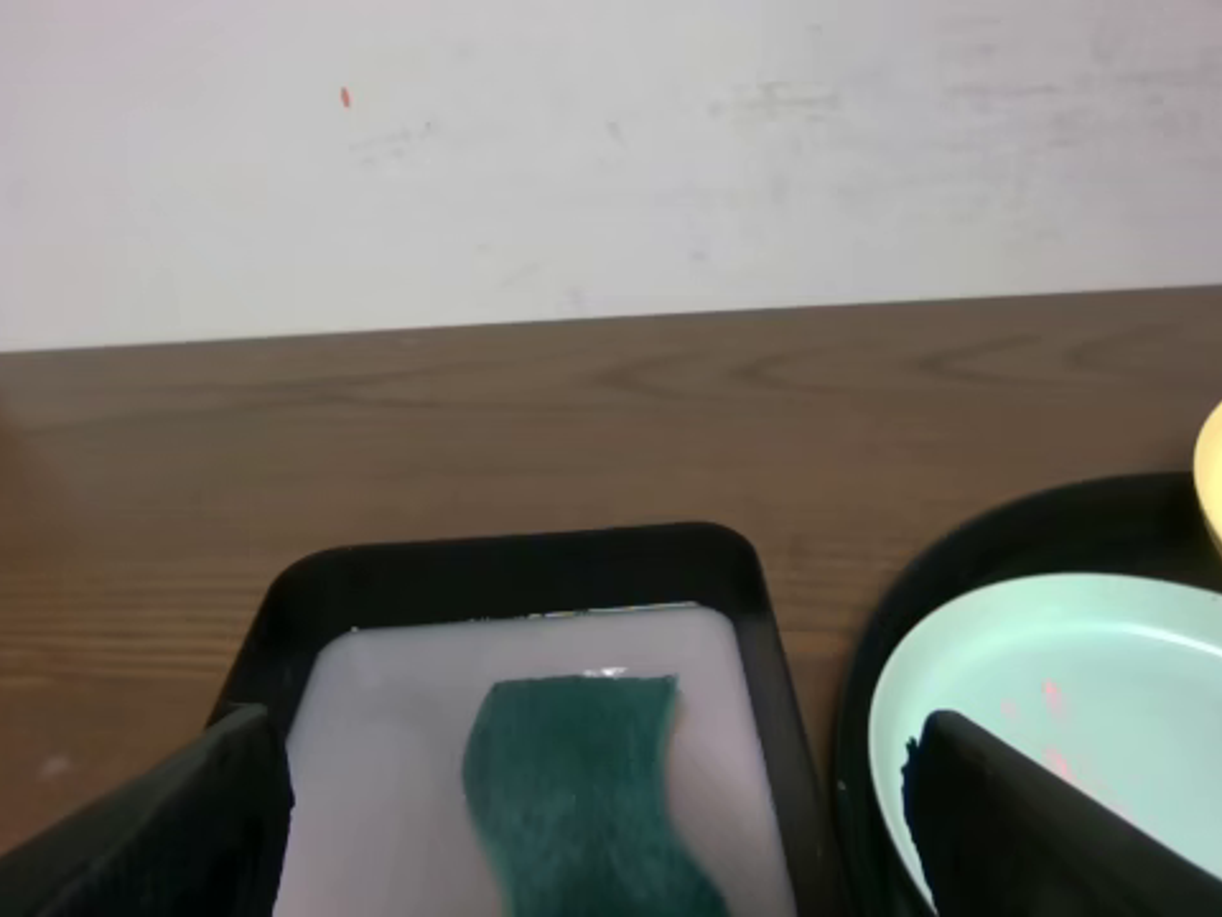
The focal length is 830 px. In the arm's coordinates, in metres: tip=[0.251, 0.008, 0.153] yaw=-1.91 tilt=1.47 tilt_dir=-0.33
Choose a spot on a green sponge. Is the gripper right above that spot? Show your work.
Green sponge: pixel (568, 739)
Going straight down, the gripper lands: below the picture
Offset right in the picture ≈ -0.019 m
Offset up in the picture ≈ 0.111 m
Picture right, in the arm's axes = (cos(yaw), sin(yaw)) = (cos(-1.91), sin(-1.91)) = (-0.333, -0.943)
Picture up, in the arm's axes = (-sin(yaw), cos(yaw)) = (0.943, -0.333)
Move = offset right × picture right + offset up × picture up = -0.019 × (-0.333, -0.943) + 0.111 × (0.943, -0.333) = (0.111, -0.019) m
Goal = tip + move = (0.251, 0.008) + (0.111, -0.019) = (0.362, -0.011) m
Distance to move = √(0.111² + (-0.019)²) = 0.113 m
Lined up (within 0.02 m)? 0.113 ≥ 0.02, so no
